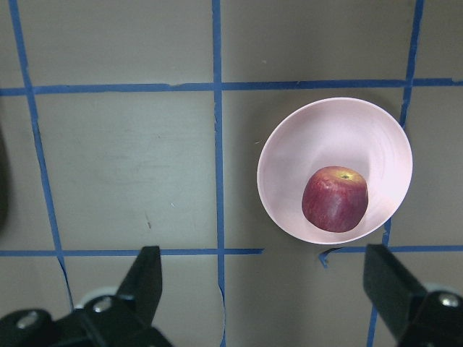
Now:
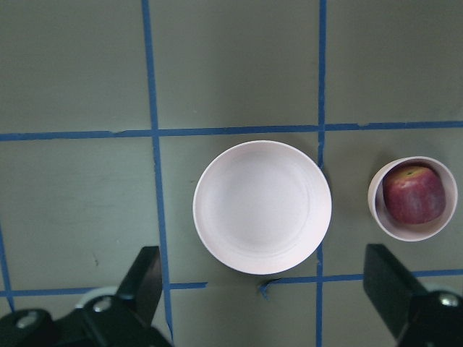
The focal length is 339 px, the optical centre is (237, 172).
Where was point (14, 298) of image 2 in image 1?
[65, 257]
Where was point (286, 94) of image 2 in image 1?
[371, 42]
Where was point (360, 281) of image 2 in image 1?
[429, 253]
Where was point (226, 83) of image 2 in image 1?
[302, 27]
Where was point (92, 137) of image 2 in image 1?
[146, 89]
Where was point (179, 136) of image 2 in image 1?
[243, 90]
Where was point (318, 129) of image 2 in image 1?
[405, 85]
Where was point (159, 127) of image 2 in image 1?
[222, 80]
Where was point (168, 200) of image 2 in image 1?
[229, 162]
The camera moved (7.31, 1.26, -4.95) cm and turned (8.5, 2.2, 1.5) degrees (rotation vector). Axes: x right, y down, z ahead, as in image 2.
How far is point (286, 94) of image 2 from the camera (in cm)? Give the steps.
Same point in image 1: (371, 42)
Lens distortion: small
Without the rotation = (371, 42) rotated by (-8.5, -2.2, -1.5) degrees = (348, 95)
Parallax in x = 348 − 286 = 62 px
Pixels from centre = 348 − 237 = 111 px
Depth = (focal length × move right − pixels from centre × move ahead) / parallax = (339 × 7.31 − 111 × (-4.95)) / 62 = (2478.09 − (-549.45)) / 62 = 3027.54 / 62 = 48.8 cm
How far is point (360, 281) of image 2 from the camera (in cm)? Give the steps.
Same point in image 1: (429, 253)
Lens distortion: small
Without the rotation = (429, 253) rotated by (-8.5, -2.2, -1.5) degrees = (423, 301)
Parallax in x = 423 − 360 = 63 px
Pixels from centre = 423 − 237 = 186 px
Depth = (focal length × move right − pixels from centre × move ahead) / parallax = (339 × 7.31 − 186 × (-4.95)) / 63 = (2478.09 − (-920.7)) / 63 = 3398.79 / 63 = 53.9 cm
